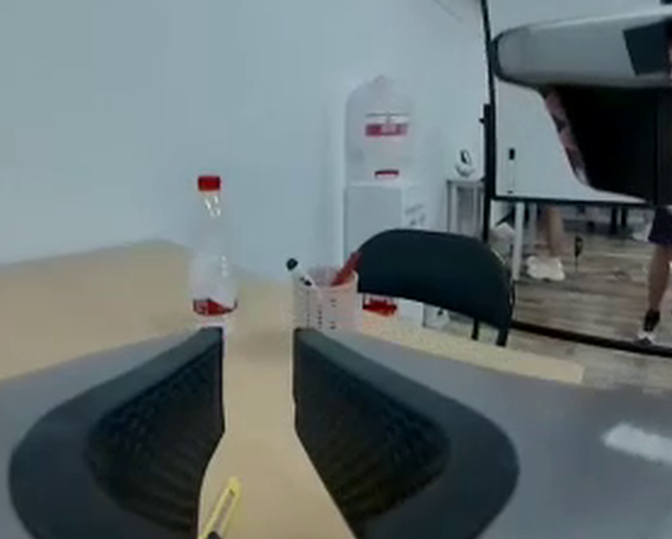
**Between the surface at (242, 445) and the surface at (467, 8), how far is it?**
Looks like 3.83 meters.

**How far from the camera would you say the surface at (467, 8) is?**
It's roughly 2.85 meters from the lens.

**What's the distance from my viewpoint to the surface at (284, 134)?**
The camera is 1.26 meters from the surface at (284, 134).

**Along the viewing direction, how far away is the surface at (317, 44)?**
It's roughly 1.31 meters from the lens.

